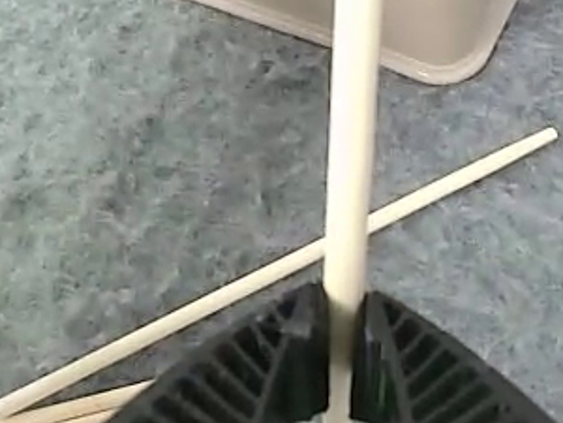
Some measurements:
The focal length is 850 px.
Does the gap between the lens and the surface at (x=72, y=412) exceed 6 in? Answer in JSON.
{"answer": true}
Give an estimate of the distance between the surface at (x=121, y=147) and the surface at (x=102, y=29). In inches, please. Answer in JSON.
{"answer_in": 2.1}
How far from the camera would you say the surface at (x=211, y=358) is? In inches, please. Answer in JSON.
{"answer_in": 4.5}
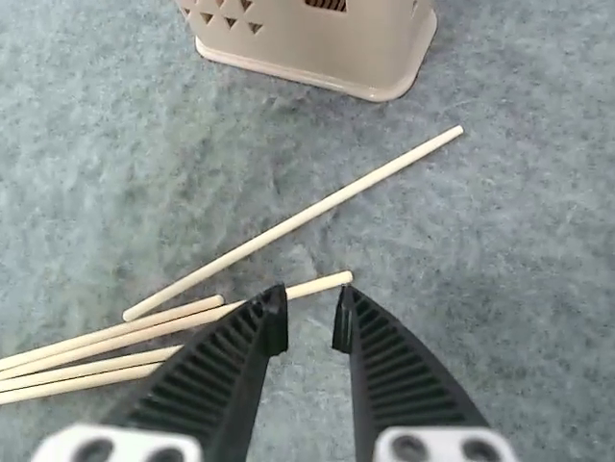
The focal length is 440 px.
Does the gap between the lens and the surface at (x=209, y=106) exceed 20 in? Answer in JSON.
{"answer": false}
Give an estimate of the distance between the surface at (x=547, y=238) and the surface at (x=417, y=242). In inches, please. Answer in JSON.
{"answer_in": 2.2}
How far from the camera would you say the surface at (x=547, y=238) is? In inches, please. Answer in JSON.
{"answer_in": 7.6}
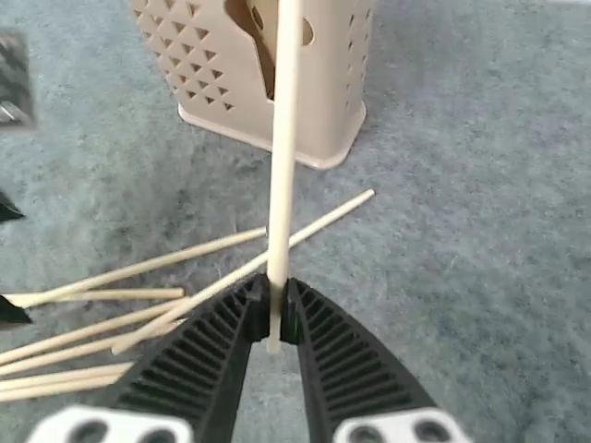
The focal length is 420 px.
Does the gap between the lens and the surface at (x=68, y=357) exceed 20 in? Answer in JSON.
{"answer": false}
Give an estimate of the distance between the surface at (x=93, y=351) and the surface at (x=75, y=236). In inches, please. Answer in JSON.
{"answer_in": 3.4}
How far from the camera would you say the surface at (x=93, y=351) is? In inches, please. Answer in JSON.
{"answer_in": 10.3}
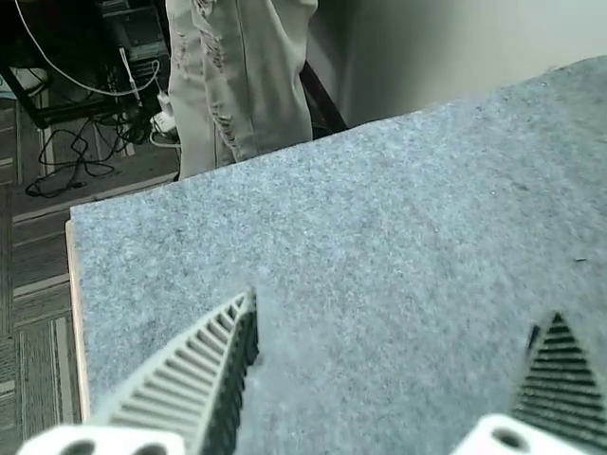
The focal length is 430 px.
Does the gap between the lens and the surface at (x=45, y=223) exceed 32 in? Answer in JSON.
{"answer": true}
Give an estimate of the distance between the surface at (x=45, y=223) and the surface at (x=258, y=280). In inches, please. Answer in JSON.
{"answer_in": 52.4}
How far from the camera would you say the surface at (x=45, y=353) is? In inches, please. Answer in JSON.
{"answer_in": 47.9}
